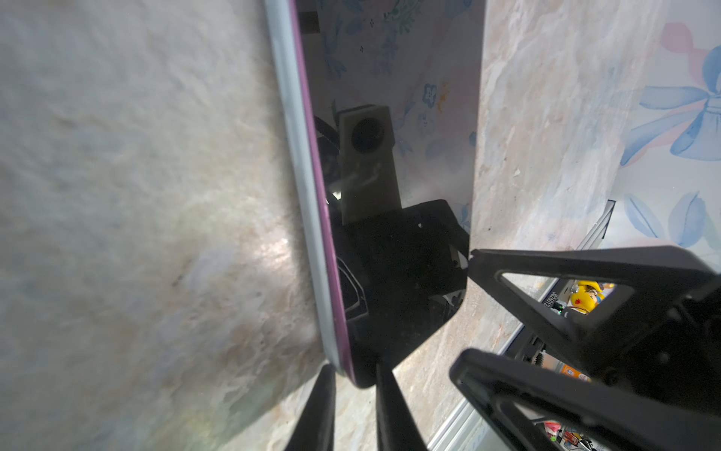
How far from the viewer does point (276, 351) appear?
0.086m

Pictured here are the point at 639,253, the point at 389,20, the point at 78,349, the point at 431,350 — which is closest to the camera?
the point at 78,349

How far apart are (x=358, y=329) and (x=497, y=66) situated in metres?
0.127

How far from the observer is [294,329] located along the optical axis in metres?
0.087

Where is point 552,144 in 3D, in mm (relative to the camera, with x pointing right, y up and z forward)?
(150, 62, 190)

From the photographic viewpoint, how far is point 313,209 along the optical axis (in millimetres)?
73

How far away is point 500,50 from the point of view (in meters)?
0.116

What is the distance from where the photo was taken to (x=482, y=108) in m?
0.121

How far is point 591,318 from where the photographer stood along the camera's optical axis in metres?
0.121

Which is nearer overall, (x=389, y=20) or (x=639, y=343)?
(x=389, y=20)

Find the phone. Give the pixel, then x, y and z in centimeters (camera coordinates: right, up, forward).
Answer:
(389, 273), at (1.3, -1.5, 9.4)

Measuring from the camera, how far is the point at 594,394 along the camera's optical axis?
66mm

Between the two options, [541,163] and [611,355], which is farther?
[541,163]

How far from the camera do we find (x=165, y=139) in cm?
5.3

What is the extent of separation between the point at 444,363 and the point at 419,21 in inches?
7.28

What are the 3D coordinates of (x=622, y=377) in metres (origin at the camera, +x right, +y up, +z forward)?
(0.120, -0.060, 0.112)

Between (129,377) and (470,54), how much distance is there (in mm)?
147
